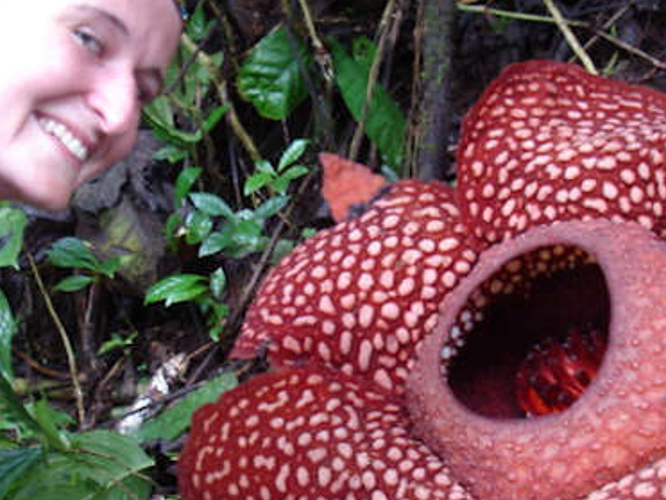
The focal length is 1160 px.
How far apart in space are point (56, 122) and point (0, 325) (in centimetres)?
56

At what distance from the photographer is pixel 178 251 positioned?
2.81 metres

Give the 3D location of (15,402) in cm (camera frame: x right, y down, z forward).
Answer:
(-55, 26, 200)

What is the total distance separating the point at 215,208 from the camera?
265 centimetres

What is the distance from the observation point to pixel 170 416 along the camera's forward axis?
238cm

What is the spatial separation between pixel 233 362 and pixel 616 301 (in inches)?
45.5

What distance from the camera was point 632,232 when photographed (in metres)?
1.82

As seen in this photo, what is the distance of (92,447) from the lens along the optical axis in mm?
2103

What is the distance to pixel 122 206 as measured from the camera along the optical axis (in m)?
2.91

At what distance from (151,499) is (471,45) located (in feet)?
4.18

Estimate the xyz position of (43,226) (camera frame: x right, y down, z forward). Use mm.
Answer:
(-752, -59, 3031)

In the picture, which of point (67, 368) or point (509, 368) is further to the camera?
point (67, 368)

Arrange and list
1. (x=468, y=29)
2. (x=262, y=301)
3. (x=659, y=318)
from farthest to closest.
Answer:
(x=468, y=29), (x=262, y=301), (x=659, y=318)

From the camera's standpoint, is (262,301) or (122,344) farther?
(122,344)

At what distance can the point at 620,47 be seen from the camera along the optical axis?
2521mm

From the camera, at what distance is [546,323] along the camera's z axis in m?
2.03

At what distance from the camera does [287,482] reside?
177 centimetres

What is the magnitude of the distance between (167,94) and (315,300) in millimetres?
1215

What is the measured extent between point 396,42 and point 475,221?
3.11 feet

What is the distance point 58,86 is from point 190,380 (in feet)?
3.76

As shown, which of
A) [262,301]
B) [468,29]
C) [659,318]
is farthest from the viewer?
[468,29]

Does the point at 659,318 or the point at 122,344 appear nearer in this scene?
the point at 659,318

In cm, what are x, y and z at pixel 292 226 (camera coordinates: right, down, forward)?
(-10, -5, 276)
